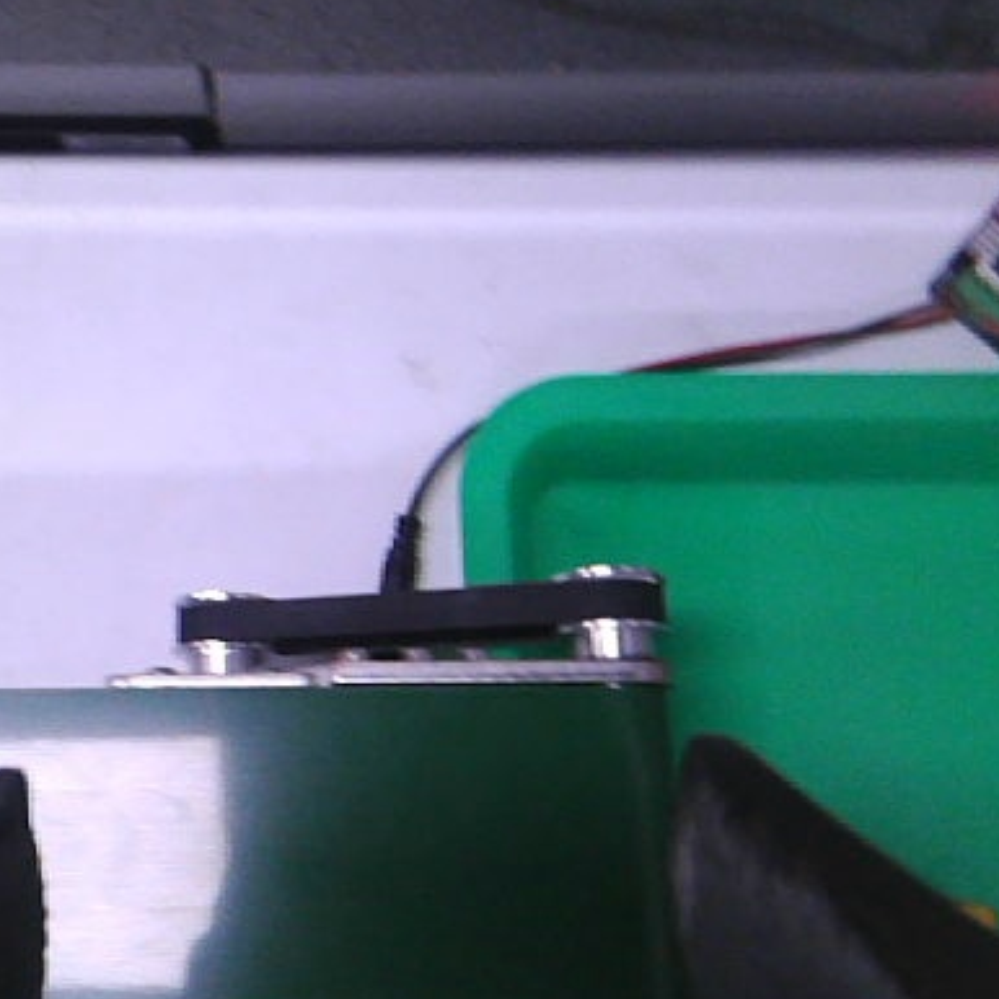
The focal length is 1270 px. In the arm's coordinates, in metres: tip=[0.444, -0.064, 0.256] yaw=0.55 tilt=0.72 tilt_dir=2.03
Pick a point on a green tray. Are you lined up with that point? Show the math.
Green tray: at (925, 565)
Where the gripper would land if it went straight down: (319, 925)
Offset right in the image ≈ 0.175 m
Offset up in the image ≈ 0.097 m
Image right, in the arm's axes = (cos(yaw), sin(yaw)) = (cos(0.55), sin(0.55)) = (0.853, 0.523)
Image up, in the arm's axes = (-sin(yaw), cos(yaw)) = (-0.523, 0.853)
Move = offset right * image right + offset up * image up = 0.175 * (0.853, 0.523) + 0.097 * (-0.523, 0.853) = (0.099, 0.174) m
New position = tip + move = (0.444, -0.064) + (0.099, 0.174) = (0.543, 0.110) m
Distance to move = sqrt(0.099^2 + 0.174^2) = 0.200 m
Lined up (within 0.02 m)? 0.200 >= 0.02, so no
